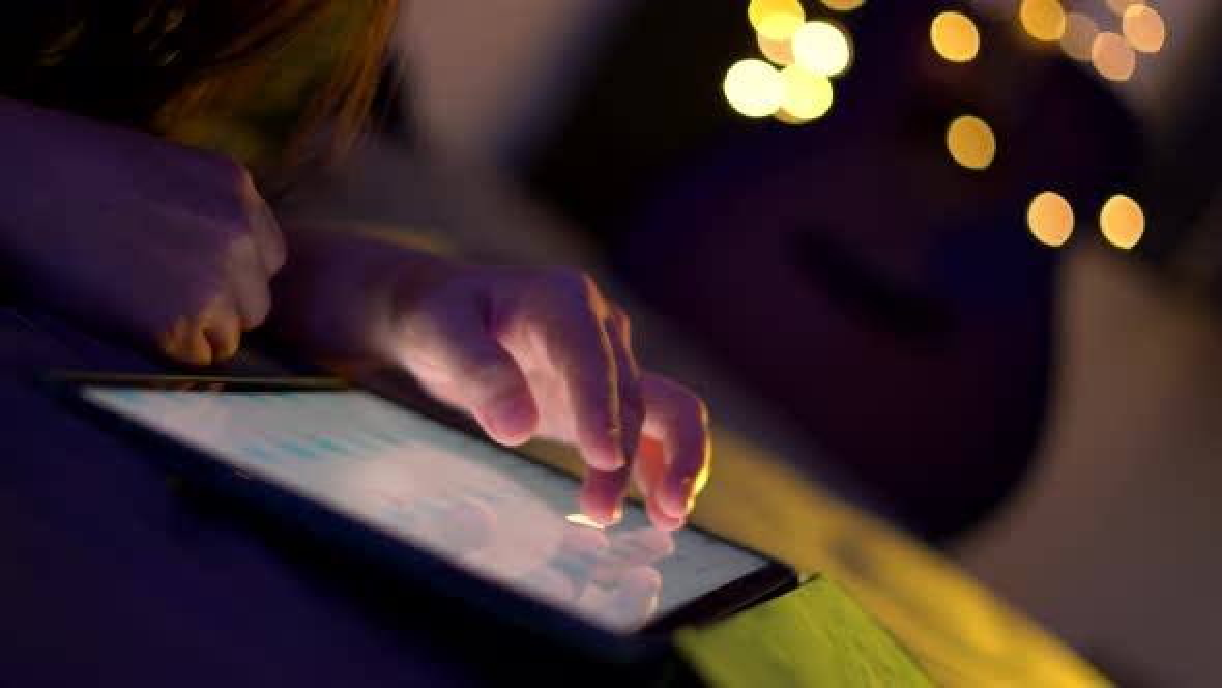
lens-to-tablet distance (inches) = 21
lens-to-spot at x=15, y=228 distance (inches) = 23
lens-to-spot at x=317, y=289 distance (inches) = 31
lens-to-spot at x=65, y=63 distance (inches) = 27
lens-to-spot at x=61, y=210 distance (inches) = 23
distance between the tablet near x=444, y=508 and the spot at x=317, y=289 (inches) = 11
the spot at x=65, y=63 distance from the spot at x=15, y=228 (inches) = 5
